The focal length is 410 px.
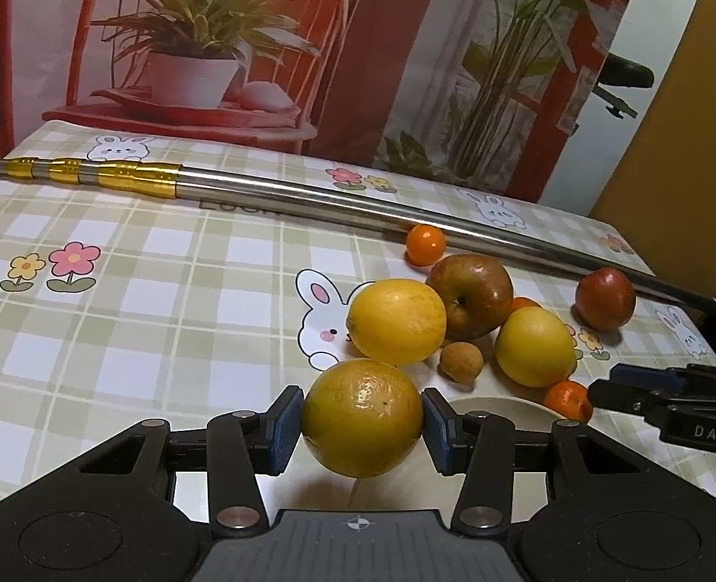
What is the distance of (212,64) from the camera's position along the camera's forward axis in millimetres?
522

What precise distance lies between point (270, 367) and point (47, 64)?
2.009ft

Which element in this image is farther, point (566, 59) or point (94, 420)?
point (566, 59)

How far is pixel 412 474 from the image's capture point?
20.2cm

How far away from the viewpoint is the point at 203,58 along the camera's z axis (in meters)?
0.51

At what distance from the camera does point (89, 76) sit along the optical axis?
1.543 ft

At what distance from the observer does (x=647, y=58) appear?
872 mm

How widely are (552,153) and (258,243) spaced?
692 millimetres

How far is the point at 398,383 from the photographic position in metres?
0.14

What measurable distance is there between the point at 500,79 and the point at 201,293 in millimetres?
631

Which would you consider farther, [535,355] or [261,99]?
[261,99]

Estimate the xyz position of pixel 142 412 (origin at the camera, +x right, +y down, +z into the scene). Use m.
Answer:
(-0.114, 0.064, 0.190)

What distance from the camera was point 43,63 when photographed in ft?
1.38

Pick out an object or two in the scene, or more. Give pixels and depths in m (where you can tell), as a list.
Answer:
- cream bowl (500, 409)
- checked tablecloth (91, 323): 0.216 m

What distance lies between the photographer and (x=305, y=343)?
0.26 m

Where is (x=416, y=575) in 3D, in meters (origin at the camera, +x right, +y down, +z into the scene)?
(0.008, 0.039, 0.047)

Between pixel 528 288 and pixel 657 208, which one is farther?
pixel 657 208

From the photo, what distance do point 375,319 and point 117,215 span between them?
0.23 metres
